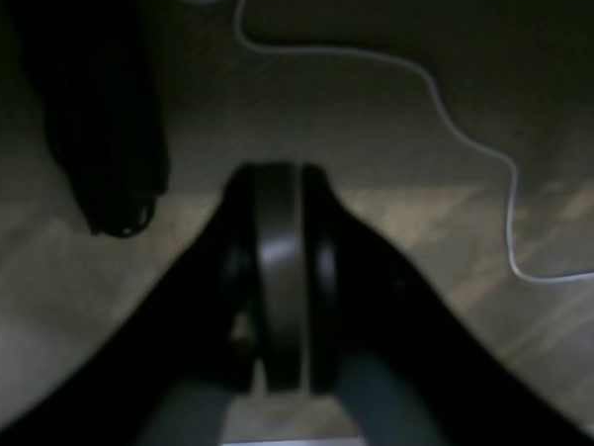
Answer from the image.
From the lens, the point at 80,282 is about 30 inches away.
In this image, the depth of the point at 363,118 is roughly 25 inches.
The scene depth at the point at 175,200 is 27 inches.
